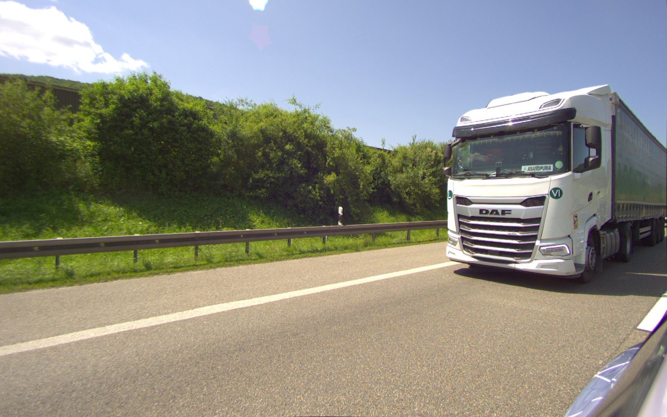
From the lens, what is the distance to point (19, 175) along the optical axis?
976 cm

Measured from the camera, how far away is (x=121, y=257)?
8115mm

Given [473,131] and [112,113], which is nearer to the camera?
[473,131]

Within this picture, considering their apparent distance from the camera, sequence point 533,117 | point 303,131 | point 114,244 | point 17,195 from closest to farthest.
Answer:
1. point 533,117
2. point 114,244
3. point 17,195
4. point 303,131

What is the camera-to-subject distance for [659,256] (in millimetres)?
9941

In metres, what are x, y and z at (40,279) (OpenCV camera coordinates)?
(-5.11, 1.28, 6.09)

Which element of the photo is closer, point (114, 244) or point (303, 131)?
point (114, 244)

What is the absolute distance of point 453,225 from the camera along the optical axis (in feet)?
24.5

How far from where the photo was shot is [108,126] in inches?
437

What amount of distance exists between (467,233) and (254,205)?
8.57 meters

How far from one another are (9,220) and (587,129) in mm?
12951

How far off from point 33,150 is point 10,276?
242 inches

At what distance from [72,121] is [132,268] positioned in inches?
324

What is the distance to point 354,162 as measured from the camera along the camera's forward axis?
50.7ft

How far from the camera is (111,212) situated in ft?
33.5

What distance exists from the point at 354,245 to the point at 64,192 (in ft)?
28.8

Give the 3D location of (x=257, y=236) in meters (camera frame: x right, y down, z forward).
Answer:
(-1.87, 0.79, 9.00)

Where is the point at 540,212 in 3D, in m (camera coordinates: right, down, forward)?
(3.77, 0.13, 6.16)

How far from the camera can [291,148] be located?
14.2 m

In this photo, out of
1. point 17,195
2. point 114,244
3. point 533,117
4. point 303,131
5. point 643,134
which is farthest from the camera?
point 303,131

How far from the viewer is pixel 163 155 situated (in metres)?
12.1

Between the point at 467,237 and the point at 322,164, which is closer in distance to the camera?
the point at 467,237

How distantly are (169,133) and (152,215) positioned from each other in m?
2.82
